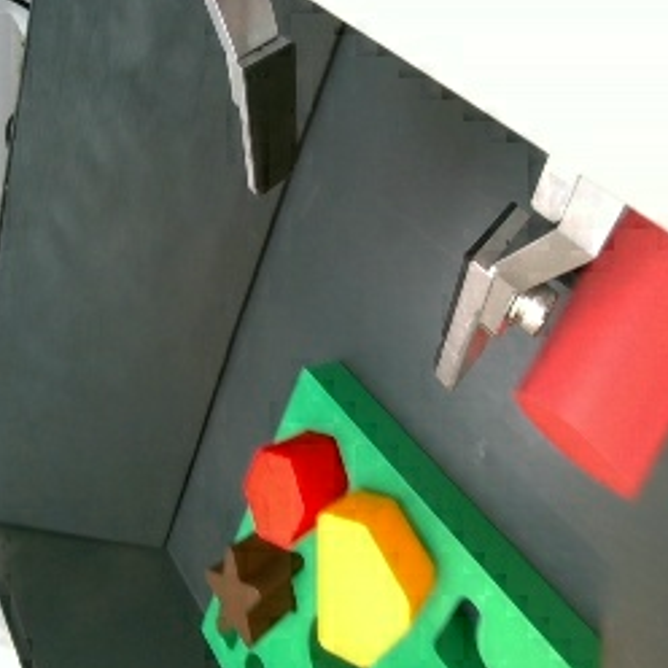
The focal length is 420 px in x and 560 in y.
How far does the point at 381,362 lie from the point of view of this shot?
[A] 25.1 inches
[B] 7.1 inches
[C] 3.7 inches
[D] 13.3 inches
[D]
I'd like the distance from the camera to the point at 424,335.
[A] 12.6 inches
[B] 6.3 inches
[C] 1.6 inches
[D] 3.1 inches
[A]
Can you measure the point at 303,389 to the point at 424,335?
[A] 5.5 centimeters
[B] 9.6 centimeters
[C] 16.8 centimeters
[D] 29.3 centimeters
[B]
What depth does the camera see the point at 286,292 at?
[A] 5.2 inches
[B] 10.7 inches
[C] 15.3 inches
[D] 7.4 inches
[C]
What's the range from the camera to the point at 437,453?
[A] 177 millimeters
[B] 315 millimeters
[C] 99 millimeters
[B]
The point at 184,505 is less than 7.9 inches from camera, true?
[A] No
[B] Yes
[A]
